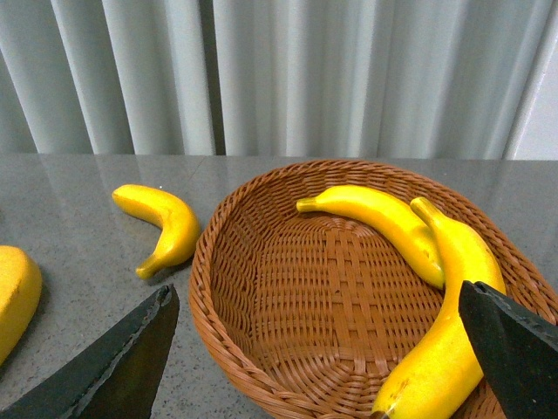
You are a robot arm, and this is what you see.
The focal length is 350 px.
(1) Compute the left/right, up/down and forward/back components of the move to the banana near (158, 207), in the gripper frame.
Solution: left: 14.7 centimeters, down: 12.1 centimeters, forward: 26.8 centimeters
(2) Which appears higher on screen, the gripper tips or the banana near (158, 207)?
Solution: the banana near (158, 207)
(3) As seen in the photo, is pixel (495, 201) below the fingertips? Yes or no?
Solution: no
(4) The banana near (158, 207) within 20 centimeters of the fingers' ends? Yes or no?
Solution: no
